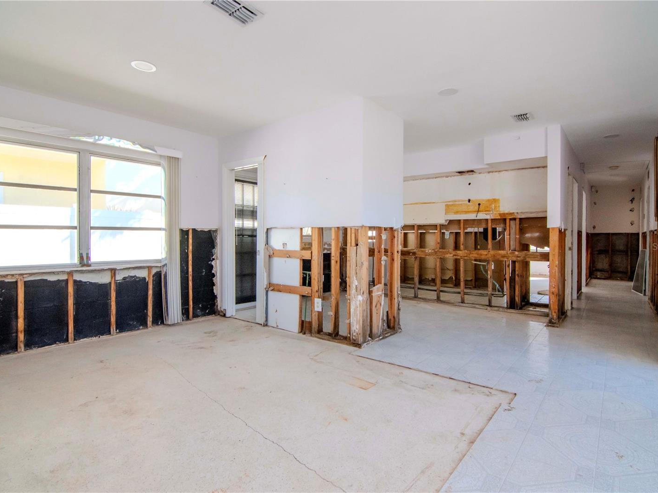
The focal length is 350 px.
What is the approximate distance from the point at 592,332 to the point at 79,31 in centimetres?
640

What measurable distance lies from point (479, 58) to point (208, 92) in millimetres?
2771

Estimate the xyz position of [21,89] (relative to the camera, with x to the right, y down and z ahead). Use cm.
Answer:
(-334, -171, 370)

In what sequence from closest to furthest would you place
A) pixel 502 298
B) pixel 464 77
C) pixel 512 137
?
1. pixel 464 77
2. pixel 512 137
3. pixel 502 298

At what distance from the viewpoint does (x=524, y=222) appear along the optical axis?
6151mm

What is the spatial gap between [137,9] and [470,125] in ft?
13.9

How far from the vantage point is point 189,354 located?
365 cm

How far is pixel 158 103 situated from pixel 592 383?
530cm

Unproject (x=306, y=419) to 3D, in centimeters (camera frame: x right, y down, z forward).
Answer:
(-15, 118, 236)

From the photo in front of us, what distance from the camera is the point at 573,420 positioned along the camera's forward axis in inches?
92.0

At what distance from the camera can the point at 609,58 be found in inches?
124

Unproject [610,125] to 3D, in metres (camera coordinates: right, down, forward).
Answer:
(4.00, -1.73, 5.00)

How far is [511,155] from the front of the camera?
17.8ft

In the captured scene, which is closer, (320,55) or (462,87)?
(320,55)

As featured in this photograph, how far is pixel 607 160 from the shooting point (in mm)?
7341

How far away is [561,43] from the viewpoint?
2.89 meters

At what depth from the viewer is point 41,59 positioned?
3.09 meters

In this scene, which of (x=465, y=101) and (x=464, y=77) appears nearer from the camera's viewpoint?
(x=464, y=77)

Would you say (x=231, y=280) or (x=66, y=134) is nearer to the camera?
(x=66, y=134)

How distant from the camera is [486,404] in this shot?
2.57m

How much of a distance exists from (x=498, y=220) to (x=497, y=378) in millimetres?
4000

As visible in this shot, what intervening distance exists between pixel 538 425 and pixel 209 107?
4.51 metres

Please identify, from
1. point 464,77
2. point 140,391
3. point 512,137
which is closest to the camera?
point 140,391
